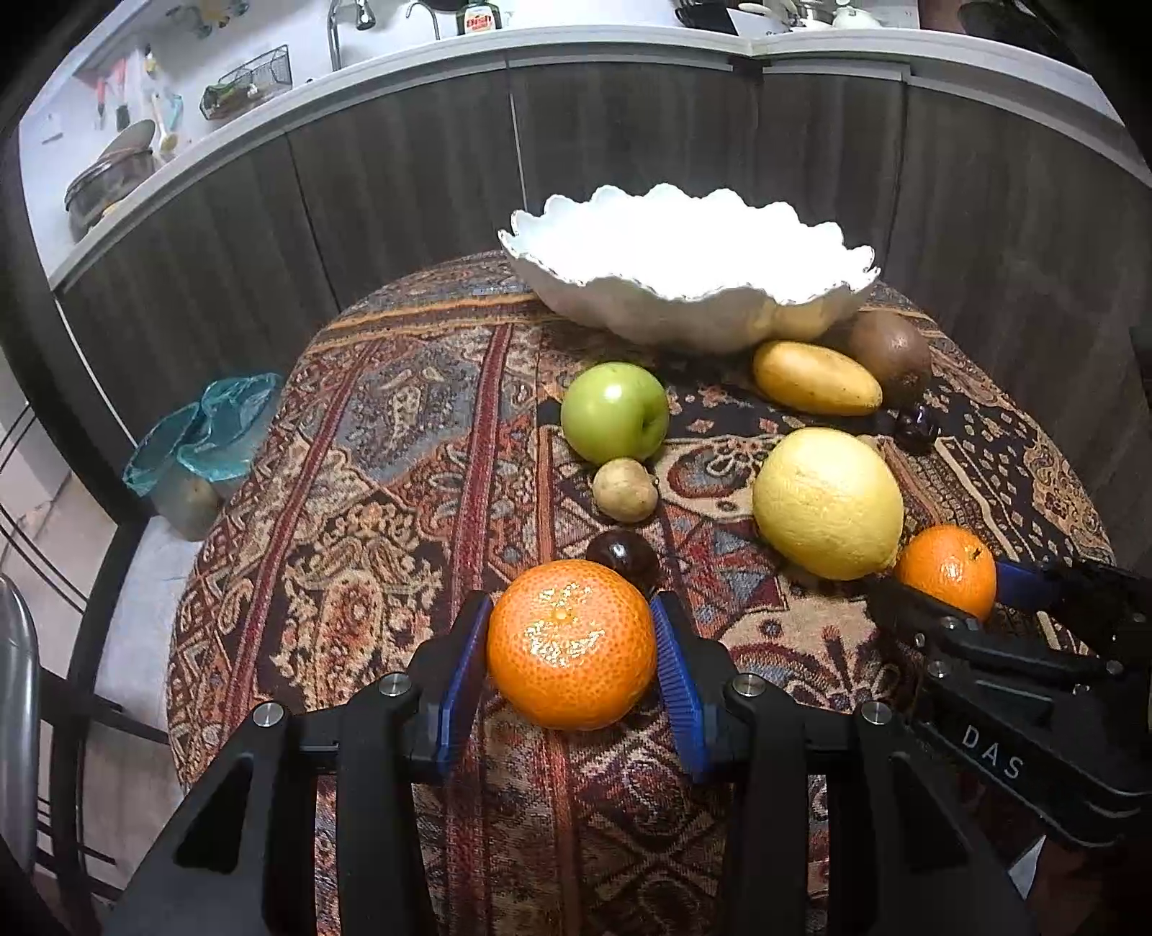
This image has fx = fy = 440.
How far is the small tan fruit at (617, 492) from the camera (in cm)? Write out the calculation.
True span: about 2.6 cm
Opposite edges: (592, 499), (656, 483)
Span in the image = sqrt((656 - 592)^2 + (499 - 483)^2) = 66 px
Distance from the camera = focal length * true span / span in the image = 440 * 2.6 / 66 = 17.3 cm
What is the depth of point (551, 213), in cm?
34.4
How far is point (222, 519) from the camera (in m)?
0.200
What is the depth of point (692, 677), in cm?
8.0
